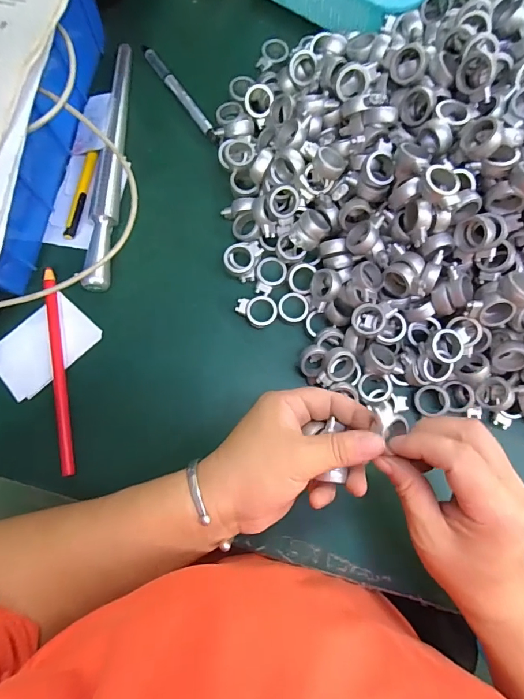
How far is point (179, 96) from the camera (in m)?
0.370
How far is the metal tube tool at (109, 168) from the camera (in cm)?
35.6
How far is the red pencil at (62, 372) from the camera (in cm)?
32.8
